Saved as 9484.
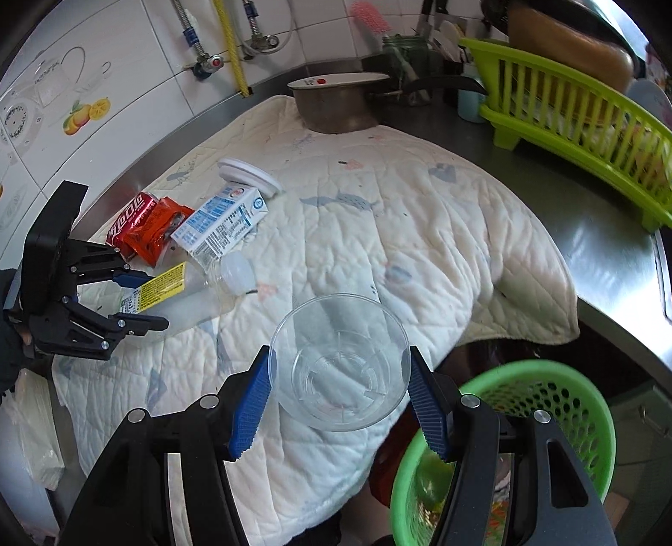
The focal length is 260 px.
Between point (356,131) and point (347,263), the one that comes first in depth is point (347,263).
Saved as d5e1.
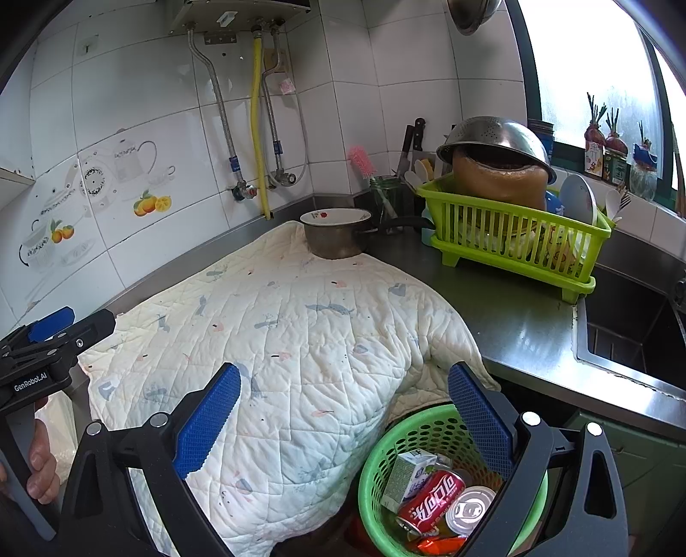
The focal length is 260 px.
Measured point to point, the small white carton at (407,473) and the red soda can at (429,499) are 58 millimeters apart.
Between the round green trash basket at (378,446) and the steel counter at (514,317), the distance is 326 millimeters.
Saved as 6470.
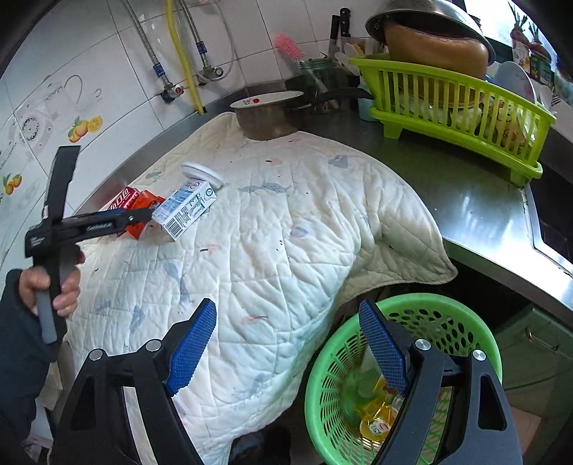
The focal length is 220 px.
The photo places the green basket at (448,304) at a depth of 231 millimeters.
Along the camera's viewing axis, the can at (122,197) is 395 millimeters out.
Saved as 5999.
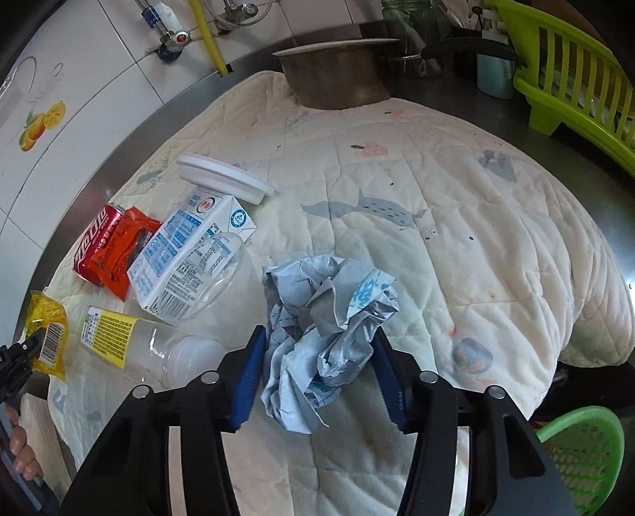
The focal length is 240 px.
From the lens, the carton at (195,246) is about 158 millimeters away.
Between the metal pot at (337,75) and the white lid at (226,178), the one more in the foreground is the white lid.
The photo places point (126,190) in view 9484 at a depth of 352 millimeters.
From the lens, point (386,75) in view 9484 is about 380 millimeters away.
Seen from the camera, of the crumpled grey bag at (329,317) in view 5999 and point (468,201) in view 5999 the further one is point (468,201) in view 5999.
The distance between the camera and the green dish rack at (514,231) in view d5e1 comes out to 425 millimeters.
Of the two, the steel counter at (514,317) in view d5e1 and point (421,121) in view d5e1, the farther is point (421,121) in view d5e1.
